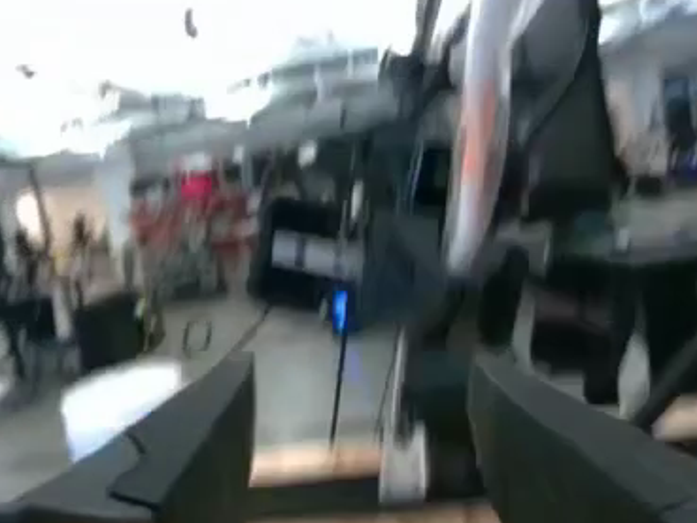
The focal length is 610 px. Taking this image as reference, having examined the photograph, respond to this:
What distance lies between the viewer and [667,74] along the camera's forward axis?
11.989 ft

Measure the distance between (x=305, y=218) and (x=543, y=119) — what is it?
3.028 ft

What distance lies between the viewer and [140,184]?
4.467m

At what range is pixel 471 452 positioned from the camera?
630 millimetres

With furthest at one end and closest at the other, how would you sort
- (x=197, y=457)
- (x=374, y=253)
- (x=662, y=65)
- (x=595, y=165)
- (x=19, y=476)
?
(x=662, y=65) → (x=19, y=476) → (x=595, y=165) → (x=374, y=253) → (x=197, y=457)

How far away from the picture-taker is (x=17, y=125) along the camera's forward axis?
13.882 ft

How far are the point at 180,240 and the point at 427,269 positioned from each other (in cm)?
446.9

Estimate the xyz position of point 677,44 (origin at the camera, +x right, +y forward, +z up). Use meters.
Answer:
(1.874, 3.636, 1.243)

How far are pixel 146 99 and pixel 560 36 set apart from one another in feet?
12.813

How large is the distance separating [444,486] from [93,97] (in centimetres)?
439.0

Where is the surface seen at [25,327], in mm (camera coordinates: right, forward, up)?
(-2289, 4159, -467)

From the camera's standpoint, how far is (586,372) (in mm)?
305

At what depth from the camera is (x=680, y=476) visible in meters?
0.066

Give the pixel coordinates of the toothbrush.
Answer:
[501,89]

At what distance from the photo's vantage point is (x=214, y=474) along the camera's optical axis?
0.075m

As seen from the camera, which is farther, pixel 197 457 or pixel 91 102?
pixel 91 102

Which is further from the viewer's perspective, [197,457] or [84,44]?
[84,44]

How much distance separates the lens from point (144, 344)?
169.01 inches
